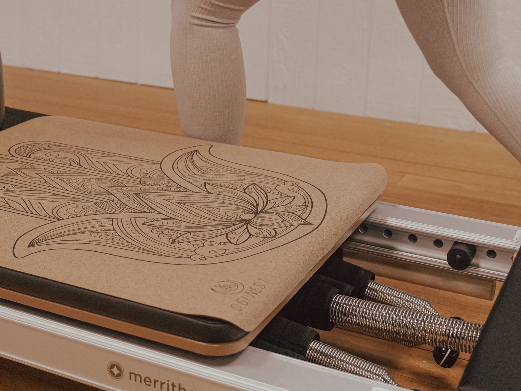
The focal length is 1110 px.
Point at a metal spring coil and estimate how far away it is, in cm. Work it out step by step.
Location: (404, 324)
Edge pixels: (330, 309), (477, 338)
Size in pixels = √((477 - 330)² + (338 - 309)²) = 150 px
Real size ≈ 20.0 cm
Distance = focal length × real size / size in pixels = 1110 × 20.0 / 150 = 148.0 cm
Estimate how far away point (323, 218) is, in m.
1.540
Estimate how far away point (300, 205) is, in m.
1.588
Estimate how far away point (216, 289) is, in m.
1.339
